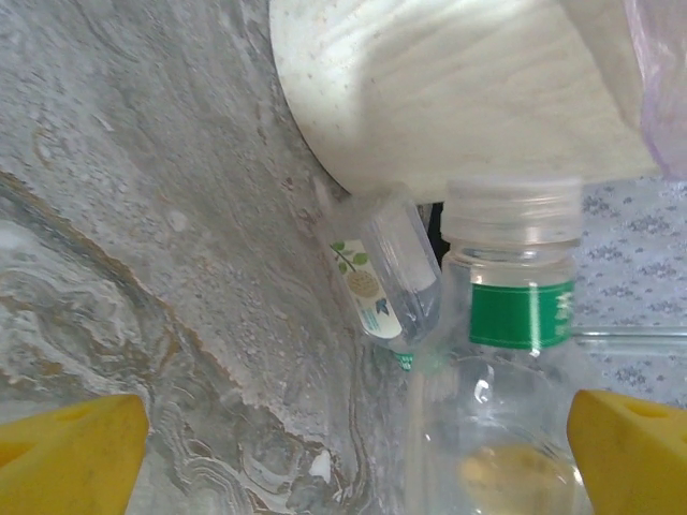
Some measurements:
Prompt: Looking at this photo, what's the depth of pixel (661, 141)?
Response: 19.2 centimeters

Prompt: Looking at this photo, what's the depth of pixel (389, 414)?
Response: 33.5 centimeters

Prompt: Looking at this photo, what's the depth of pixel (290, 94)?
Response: 27.3 centimeters

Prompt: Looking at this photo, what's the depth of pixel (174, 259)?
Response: 20.8 centimeters

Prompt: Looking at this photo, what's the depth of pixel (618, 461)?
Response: 7.6 centimeters

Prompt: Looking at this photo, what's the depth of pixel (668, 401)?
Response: 73.8 centimeters

